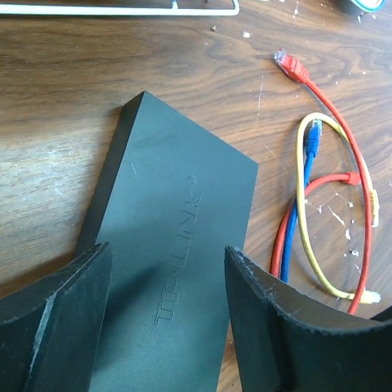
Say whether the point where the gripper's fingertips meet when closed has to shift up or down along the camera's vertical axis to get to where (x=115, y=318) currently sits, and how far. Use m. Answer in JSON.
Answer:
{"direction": "down", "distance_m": 0.033}

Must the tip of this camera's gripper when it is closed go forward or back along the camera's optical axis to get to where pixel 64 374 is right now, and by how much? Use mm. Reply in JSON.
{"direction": "back", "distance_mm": 61}

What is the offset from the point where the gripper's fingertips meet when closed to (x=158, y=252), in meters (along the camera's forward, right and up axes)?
(0.022, -0.007, -0.005)

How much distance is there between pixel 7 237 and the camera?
148 millimetres

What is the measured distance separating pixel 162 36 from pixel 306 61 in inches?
7.25

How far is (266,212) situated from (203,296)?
10.9cm

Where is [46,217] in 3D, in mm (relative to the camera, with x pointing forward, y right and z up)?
(160, -77, -11)

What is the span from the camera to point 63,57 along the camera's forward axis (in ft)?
0.57

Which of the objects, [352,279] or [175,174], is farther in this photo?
[352,279]

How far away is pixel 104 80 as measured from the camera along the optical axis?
7.39 inches

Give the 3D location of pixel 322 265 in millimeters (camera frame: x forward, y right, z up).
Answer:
(315, 124, -69)

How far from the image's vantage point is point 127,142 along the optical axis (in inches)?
6.52

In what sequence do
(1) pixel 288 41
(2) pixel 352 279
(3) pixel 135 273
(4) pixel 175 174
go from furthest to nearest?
(2) pixel 352 279
(1) pixel 288 41
(4) pixel 175 174
(3) pixel 135 273

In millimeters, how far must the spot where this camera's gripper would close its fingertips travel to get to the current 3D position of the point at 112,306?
38

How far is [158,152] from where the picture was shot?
0.18 m

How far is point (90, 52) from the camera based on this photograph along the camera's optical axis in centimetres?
18.4

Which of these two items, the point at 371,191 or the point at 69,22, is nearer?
the point at 69,22

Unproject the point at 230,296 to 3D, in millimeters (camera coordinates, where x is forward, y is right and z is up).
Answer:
(127, 14, -40)

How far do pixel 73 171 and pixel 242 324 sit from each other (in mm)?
119

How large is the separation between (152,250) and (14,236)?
67mm

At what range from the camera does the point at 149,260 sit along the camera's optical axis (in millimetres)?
166

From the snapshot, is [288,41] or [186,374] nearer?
[186,374]

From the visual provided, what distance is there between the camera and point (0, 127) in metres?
0.15

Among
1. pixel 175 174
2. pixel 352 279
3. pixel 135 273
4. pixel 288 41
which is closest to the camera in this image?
pixel 135 273

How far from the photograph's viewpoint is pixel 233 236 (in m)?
0.21

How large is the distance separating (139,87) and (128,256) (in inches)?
4.30

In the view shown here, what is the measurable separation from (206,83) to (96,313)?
18.4 cm
